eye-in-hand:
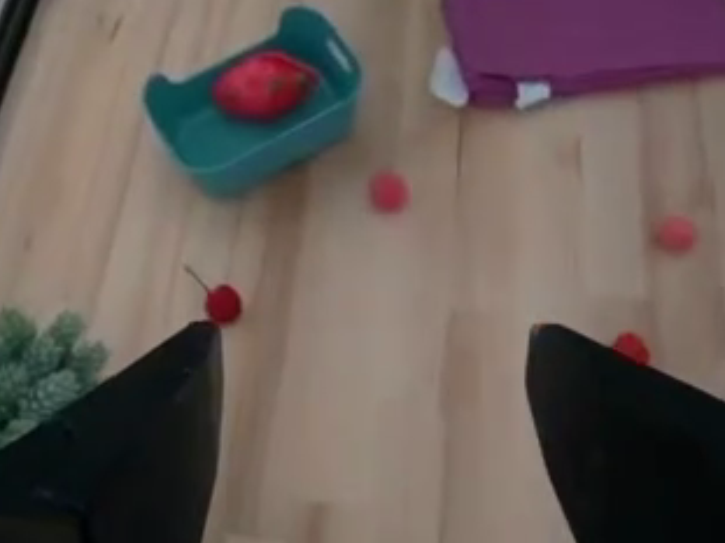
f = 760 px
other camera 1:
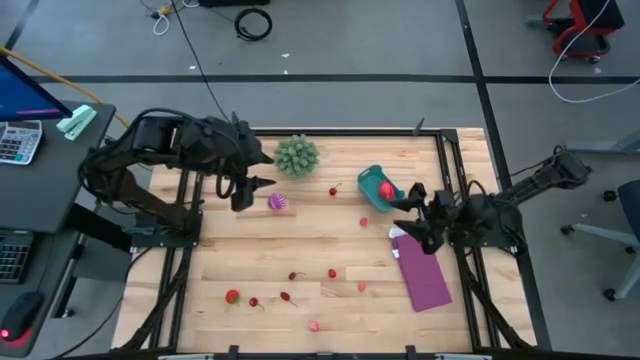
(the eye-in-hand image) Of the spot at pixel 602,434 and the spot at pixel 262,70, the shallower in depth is the spot at pixel 602,434.
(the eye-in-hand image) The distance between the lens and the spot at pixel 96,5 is 0.653 m.
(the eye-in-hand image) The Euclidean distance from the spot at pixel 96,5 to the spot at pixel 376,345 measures 0.404 m.
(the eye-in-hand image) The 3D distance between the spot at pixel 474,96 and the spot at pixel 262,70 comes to 0.166 m.
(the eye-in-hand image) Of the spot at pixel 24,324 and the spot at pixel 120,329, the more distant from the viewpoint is the spot at pixel 120,329.
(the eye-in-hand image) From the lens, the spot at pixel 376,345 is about 0.521 m away.
